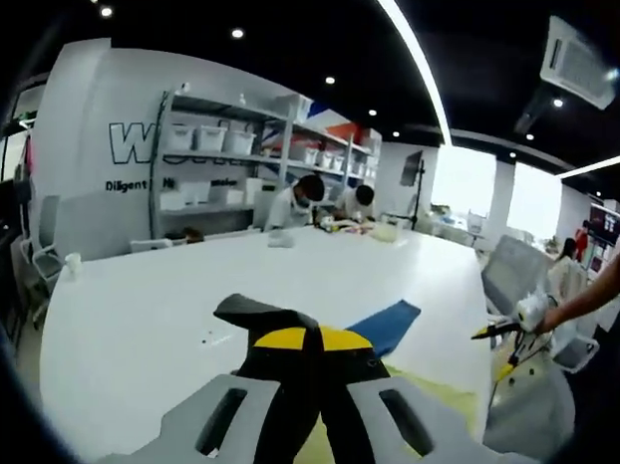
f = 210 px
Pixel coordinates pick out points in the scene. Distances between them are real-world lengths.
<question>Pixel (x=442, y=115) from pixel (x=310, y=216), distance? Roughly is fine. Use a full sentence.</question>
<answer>The distance of pixel (x=442, y=115) from pixel (x=310, y=216) is about 299 cm.</answer>
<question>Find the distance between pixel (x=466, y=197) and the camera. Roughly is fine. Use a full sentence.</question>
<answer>From the viewpoint of this photo, pixel (x=466, y=197) is 433 cm away.</answer>
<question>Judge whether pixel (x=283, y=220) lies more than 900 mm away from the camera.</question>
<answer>Yes</answer>
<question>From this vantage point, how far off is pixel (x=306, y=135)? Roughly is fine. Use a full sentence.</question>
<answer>In camera coordinates, pixel (x=306, y=135) has a depth of 336 cm.</answer>
